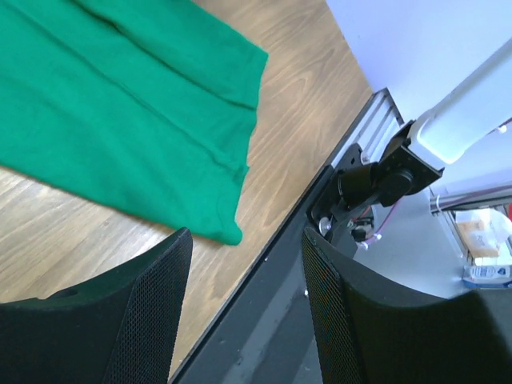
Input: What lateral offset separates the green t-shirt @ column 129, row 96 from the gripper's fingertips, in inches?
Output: Left 4.5 inches.
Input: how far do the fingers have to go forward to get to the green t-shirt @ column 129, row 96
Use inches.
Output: 7.0 inches.
